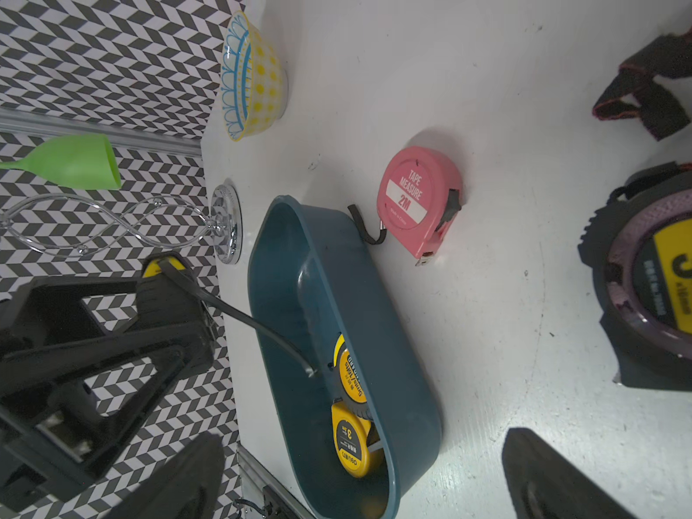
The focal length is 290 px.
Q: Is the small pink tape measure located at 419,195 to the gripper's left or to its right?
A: right
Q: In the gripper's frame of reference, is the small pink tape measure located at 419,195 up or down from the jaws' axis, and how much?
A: up: 0.046 m
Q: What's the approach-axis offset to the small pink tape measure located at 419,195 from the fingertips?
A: 0.123 m
